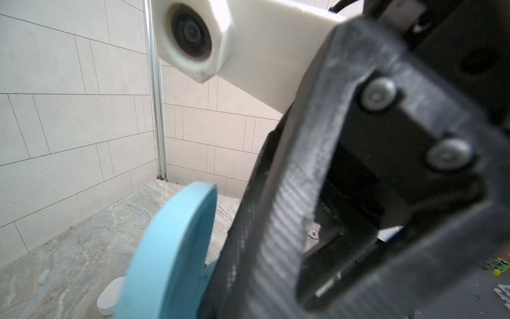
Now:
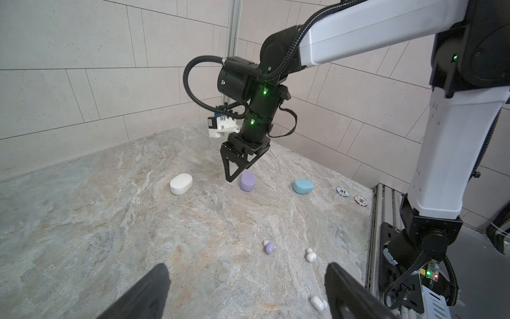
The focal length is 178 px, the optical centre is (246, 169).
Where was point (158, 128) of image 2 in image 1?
[76, 219]
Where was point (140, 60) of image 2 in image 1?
[36, 149]
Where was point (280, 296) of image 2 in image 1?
out of view
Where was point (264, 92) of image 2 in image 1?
moved
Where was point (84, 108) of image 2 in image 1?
out of view
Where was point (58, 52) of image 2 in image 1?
out of view
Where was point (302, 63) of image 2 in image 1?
moved
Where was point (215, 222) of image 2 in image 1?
out of view
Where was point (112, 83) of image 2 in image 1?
out of view
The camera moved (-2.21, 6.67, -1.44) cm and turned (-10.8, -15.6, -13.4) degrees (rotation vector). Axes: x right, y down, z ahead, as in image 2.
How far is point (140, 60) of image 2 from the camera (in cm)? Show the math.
Same point in image 1: (36, 149)
Lens distortion: small, but non-square pixels can throw off triangulation
Estimated depth ≈ 52.3 cm
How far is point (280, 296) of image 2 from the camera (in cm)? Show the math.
Same point in image 1: out of view, so can't triangulate
Estimated depth ≈ 30.7 cm
